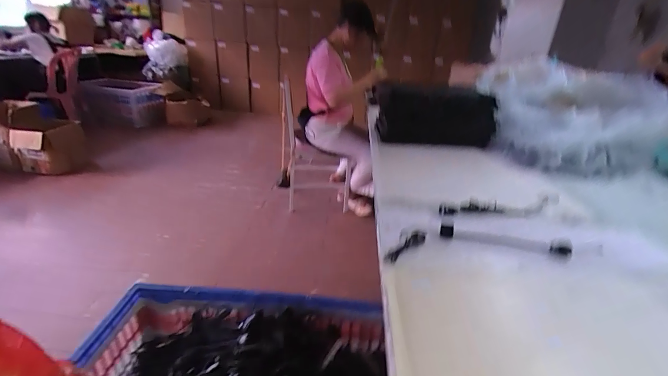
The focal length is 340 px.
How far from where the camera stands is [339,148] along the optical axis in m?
2.026

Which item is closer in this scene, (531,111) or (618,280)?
(618,280)

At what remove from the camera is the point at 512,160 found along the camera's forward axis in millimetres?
1146

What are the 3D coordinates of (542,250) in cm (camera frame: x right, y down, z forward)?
(40.0, 11.9, 65.5)

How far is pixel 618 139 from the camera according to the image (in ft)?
3.598

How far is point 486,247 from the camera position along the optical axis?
0.648 m

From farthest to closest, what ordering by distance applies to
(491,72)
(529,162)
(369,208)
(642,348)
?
(369,208)
(491,72)
(529,162)
(642,348)

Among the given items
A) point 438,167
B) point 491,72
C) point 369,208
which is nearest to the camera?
point 438,167

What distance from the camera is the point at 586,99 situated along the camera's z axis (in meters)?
1.491

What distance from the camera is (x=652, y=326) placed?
490 millimetres

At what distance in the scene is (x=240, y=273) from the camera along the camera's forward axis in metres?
1.983

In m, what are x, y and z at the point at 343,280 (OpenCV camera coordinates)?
(0.057, 0.571, 2.112)

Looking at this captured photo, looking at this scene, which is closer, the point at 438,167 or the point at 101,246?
the point at 438,167

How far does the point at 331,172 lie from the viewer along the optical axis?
7.656ft

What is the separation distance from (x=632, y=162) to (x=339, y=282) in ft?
4.987

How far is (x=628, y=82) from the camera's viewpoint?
1.445 meters

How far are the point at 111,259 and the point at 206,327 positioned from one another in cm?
117.5

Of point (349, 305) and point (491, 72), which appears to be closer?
point (349, 305)

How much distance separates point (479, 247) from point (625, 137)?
0.846 metres

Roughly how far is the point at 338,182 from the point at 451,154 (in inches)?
44.63

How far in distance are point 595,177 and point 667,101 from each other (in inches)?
15.73

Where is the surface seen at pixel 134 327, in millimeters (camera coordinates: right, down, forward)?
(-533, 372, 912)

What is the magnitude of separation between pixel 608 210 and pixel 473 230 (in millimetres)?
423
